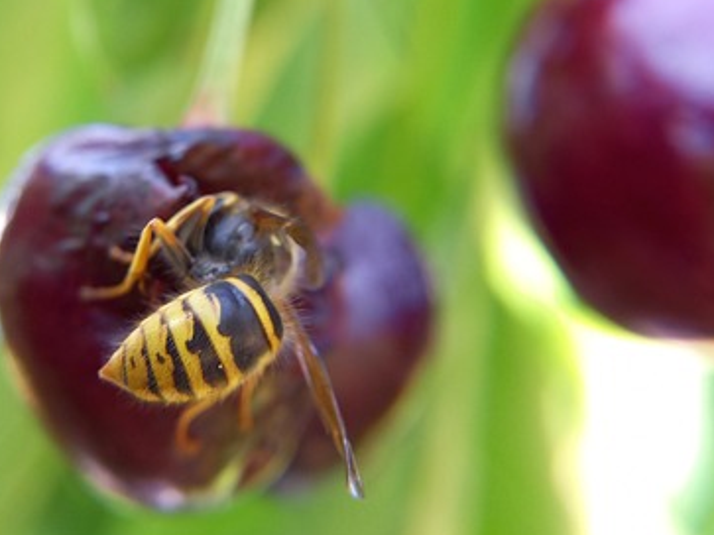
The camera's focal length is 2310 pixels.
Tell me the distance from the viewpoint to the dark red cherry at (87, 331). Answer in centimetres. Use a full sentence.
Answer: The range from the camera to the dark red cherry at (87, 331) is 10.0 centimetres.
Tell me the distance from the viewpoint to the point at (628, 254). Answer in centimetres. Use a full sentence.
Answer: The range from the camera to the point at (628, 254) is 11.6 centimetres.
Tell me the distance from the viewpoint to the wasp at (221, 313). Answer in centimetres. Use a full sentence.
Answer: The range from the camera to the wasp at (221, 313) is 10.5 centimetres.
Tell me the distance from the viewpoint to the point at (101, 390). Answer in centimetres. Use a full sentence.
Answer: The range from the camera to the point at (101, 390) is 10.2 centimetres.
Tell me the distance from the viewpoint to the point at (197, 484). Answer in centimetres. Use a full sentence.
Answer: The range from the camera to the point at (197, 484) is 10.4 centimetres.
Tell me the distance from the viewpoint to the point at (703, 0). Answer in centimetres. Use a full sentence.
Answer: The range from the camera to the point at (703, 0) is 11.4 centimetres.
